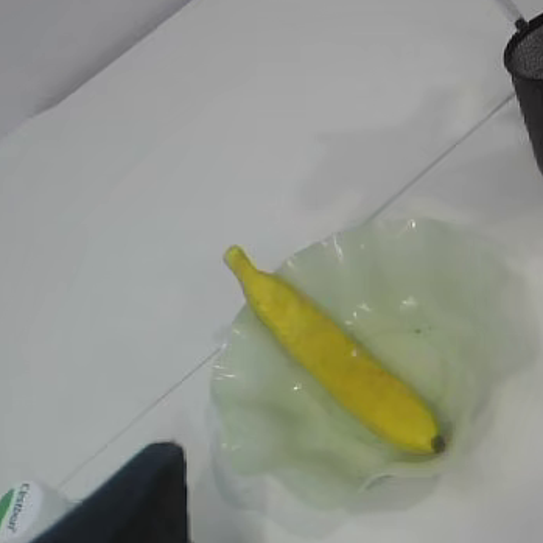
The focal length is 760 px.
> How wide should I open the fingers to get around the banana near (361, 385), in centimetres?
4
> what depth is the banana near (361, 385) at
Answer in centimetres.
51
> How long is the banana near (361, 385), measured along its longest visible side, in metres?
0.19
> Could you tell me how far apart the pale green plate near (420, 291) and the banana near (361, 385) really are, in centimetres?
9
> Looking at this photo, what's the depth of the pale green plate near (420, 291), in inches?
22
